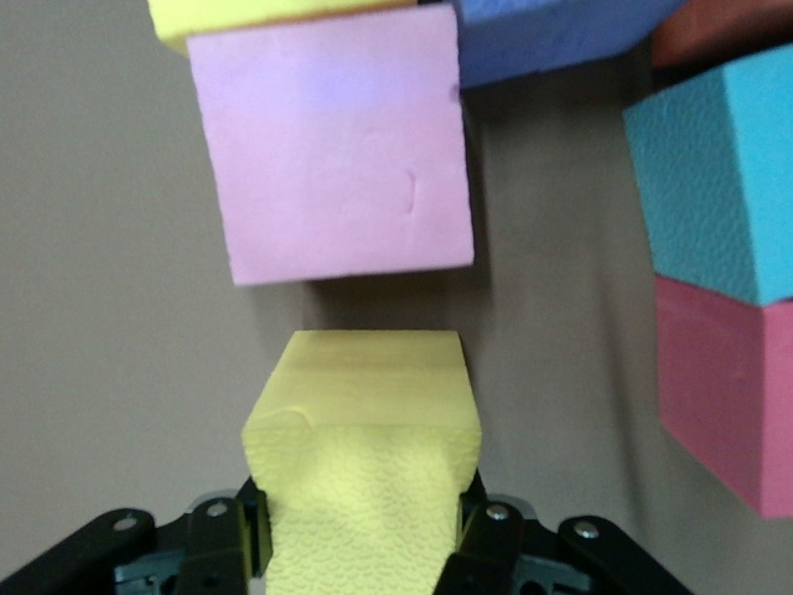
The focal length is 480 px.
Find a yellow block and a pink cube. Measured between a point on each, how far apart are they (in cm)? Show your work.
Yellow block: pixel (362, 434), depth ≈ 11.8 cm
Pink cube: pixel (331, 117), depth ≈ 11.3 cm
Offset in the image plane ≈ 7.7 cm
Depth offset = 11.8 - 11.3 = 0.5 cm
Distance = sqrt(offset in the image plane^2 + depth offset^2) = sqrt(7.7^2 + 0.5^2) = 7.7 cm
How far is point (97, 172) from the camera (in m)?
0.178
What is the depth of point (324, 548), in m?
0.129
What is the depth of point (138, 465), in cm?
20.3
